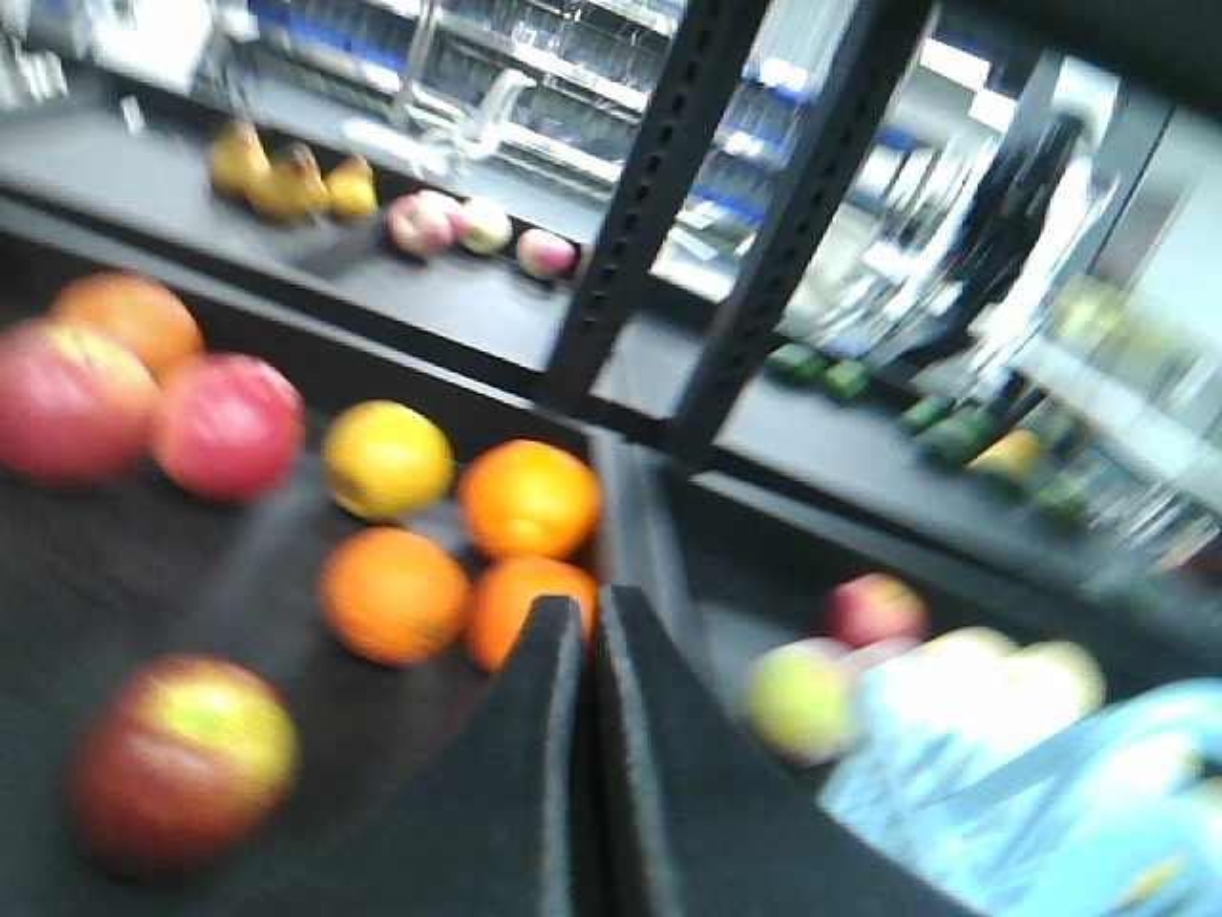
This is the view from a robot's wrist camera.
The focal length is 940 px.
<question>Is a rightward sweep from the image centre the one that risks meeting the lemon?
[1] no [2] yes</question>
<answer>1</answer>
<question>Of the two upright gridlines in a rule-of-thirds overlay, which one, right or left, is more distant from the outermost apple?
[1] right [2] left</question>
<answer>1</answer>
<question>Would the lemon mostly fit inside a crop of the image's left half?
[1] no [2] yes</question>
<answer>2</answer>
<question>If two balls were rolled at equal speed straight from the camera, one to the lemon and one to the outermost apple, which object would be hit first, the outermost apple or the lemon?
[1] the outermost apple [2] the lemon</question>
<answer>1</answer>
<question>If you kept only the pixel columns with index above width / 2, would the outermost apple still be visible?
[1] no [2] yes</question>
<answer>1</answer>
